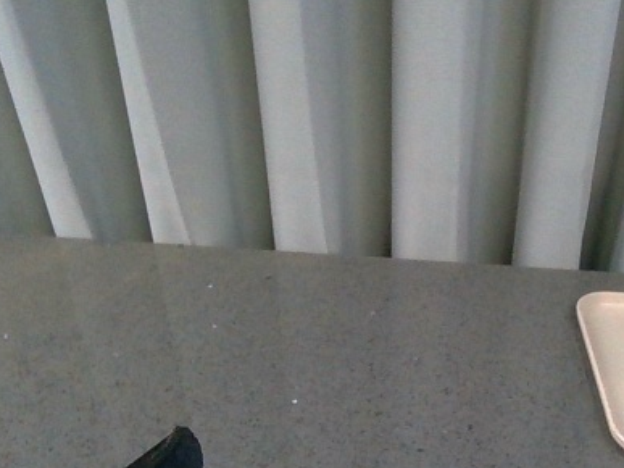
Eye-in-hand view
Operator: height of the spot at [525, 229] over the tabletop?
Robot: It's 36 mm up.
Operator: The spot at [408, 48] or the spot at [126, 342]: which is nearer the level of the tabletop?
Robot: It's the spot at [126, 342].
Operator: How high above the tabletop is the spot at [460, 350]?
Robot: It's 0 mm up.
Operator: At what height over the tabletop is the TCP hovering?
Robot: The tips are 233 mm up.
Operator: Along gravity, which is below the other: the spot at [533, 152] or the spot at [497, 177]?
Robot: It's the spot at [497, 177].
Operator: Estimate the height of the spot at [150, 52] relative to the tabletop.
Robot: Its height is 207 mm.
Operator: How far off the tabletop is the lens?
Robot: The camera is at 304 mm.
